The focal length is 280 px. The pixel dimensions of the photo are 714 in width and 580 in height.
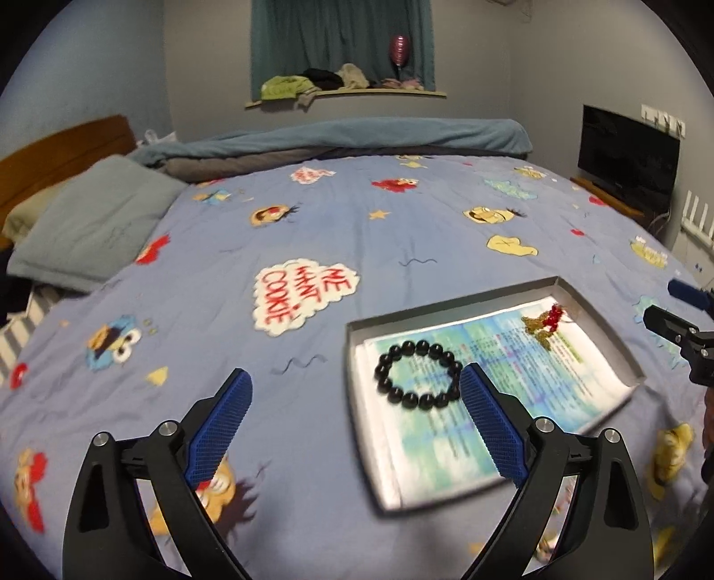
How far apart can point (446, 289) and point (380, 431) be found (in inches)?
8.31

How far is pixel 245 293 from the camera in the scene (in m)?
0.373

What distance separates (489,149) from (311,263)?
104.7 cm

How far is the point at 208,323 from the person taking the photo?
328 millimetres

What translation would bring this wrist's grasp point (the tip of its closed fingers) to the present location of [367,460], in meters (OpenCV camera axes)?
(0.008, 0.085, 0.043)

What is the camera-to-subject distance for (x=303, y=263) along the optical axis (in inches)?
16.76

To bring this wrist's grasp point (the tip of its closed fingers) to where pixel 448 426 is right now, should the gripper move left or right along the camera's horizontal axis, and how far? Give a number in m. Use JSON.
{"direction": "right", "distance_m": 0.080}

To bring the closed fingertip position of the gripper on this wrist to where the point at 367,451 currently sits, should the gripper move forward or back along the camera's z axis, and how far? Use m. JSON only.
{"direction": "forward", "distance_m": 0.054}

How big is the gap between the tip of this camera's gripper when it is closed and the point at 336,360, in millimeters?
157

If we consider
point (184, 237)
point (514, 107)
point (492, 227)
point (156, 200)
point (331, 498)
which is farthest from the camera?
point (514, 107)

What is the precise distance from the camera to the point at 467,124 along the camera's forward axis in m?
0.988

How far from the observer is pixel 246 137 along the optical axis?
939 millimetres

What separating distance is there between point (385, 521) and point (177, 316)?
0.365 metres

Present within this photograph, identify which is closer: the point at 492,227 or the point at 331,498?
the point at 331,498

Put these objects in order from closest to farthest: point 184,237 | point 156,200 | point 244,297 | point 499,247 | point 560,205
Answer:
point 244,297 < point 499,247 < point 184,237 < point 560,205 < point 156,200

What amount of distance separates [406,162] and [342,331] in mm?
807

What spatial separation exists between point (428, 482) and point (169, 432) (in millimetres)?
192

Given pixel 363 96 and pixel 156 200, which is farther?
pixel 363 96

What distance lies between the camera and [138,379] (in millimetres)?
252

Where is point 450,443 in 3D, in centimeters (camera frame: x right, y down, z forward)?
(7.9, 12.6, 19.9)

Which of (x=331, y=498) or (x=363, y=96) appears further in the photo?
(x=363, y=96)

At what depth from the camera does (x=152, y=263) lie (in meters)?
0.444

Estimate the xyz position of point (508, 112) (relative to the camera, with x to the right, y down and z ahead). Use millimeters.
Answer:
(1399, -1692, 1842)

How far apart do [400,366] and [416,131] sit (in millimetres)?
1058

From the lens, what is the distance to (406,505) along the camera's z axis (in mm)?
140

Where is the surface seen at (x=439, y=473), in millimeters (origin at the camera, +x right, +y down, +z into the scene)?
(66, 143, 179)

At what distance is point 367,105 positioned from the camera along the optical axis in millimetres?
1807
